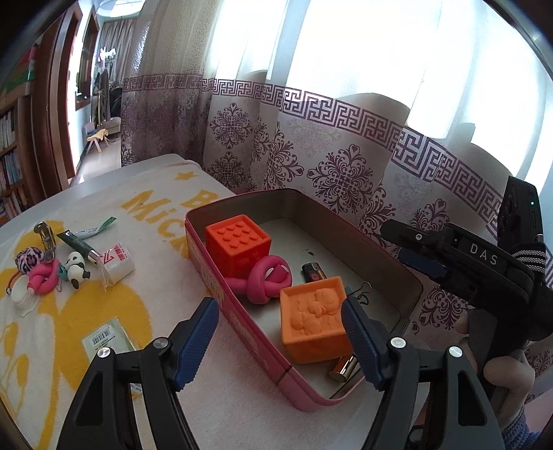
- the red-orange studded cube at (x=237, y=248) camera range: 210 mm
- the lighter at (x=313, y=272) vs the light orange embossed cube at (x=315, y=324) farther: the lighter
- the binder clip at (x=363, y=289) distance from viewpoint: 258 mm
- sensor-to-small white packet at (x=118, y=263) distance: 189 mm
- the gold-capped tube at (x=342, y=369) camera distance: 157 mm
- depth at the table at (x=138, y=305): 188 mm
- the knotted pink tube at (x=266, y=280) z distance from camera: 216 mm
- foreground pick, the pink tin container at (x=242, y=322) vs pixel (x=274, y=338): the pink tin container at (x=242, y=322)
